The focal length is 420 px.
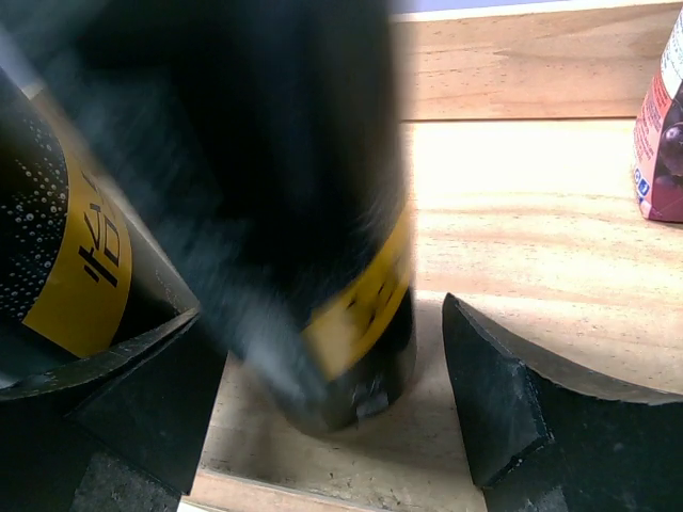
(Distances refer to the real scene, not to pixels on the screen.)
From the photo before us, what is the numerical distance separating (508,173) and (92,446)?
184mm

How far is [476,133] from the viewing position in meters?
0.217

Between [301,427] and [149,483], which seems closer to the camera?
[149,483]

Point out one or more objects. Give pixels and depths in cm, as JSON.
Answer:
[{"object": "juice carton", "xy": [662, 140], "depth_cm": 15.4}]

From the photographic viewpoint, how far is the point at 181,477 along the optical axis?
10.7 cm

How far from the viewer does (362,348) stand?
0.103m

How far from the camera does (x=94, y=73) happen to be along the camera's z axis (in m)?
0.053

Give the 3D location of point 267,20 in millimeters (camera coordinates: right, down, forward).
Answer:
(-10, -28, 51)

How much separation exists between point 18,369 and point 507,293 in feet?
0.482

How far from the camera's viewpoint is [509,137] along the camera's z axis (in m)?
0.211

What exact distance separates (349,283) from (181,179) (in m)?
0.038

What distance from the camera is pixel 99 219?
10.8 centimetres

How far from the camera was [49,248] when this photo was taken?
92mm

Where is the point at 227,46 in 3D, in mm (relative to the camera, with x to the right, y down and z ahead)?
(-15, -25, 51)

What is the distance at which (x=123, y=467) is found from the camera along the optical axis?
8.0 centimetres

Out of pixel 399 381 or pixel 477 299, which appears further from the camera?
pixel 477 299

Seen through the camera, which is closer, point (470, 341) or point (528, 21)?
point (470, 341)

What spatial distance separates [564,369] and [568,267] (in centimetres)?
8.7
